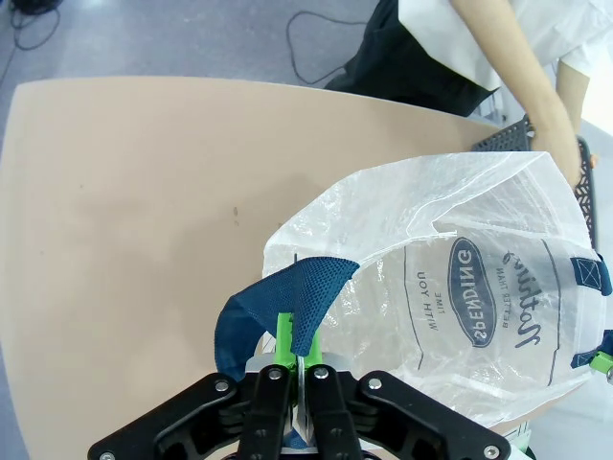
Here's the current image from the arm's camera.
1. How far back from the lens is point column 149, row 360, in centimeters?
36.6 cm
2. Can you tell how far point column 80, row 265 is from the camera, in centimeters?
34.4 cm
3. I need to know which is nearer the camera, point column 108, row 272 or point column 298, row 59.
Point column 108, row 272
4. Please report the distance between the lens and point column 73, row 378. (Unit: centimeters)
33.4 cm
5. What is the distance between point column 298, row 59 and point column 108, row 272, measured point to point, in centimeters?
121.9 cm
6. what depth is point column 166, row 27 at
(Unit: centimeters)
112.8 cm
